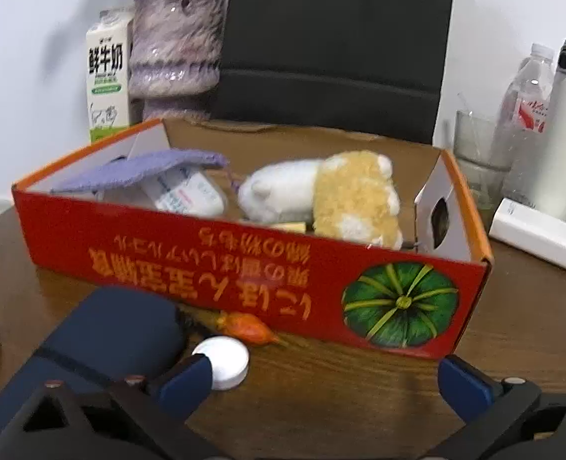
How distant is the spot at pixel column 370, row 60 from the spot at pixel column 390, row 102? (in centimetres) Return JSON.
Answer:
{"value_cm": 5.2}
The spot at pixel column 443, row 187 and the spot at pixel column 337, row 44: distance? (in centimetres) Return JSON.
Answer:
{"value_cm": 20.3}
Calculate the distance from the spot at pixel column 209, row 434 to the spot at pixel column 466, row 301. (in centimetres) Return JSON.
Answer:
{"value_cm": 14.1}
